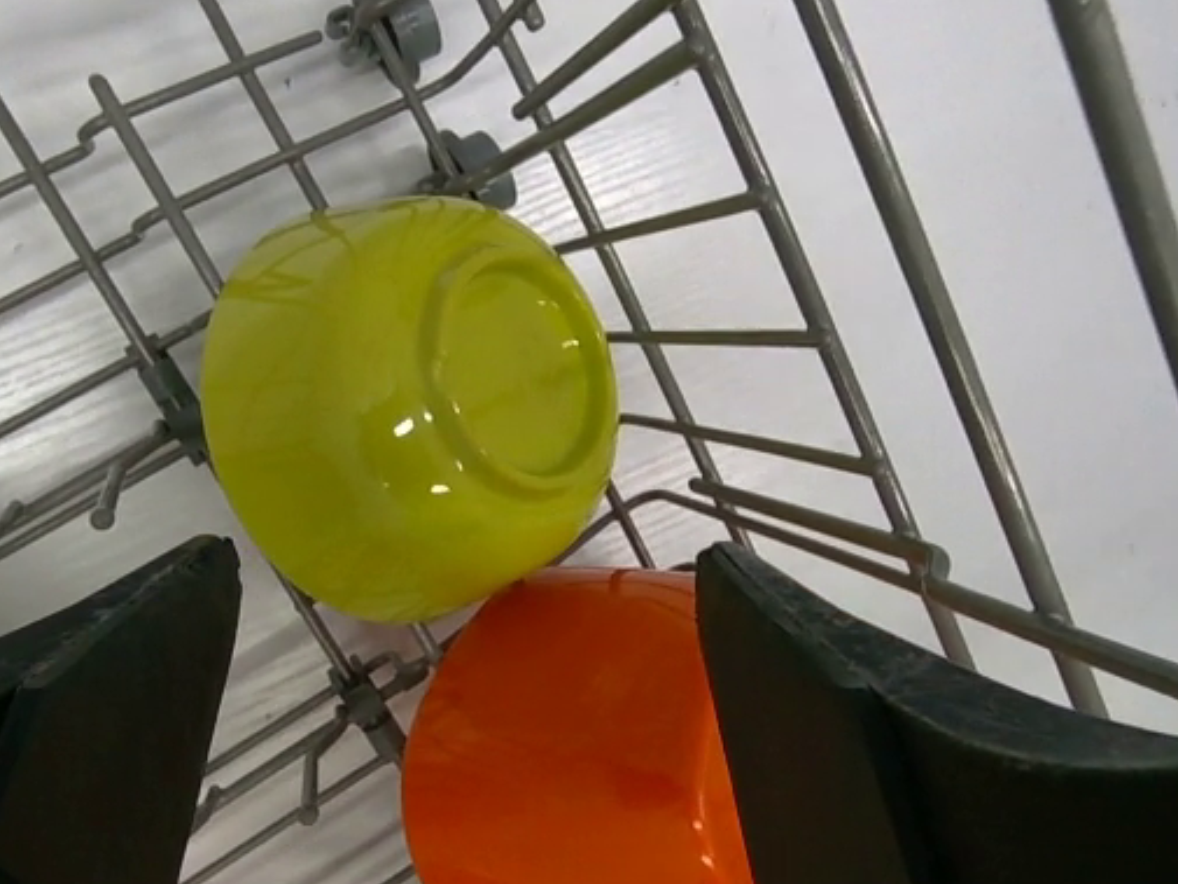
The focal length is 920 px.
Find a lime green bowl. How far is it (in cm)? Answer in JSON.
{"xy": [397, 397], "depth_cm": 18.5}
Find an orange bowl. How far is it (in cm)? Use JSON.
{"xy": [572, 819], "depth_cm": 19.9}
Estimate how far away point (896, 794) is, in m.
0.073
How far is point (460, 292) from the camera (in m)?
0.193
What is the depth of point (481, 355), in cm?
19.6
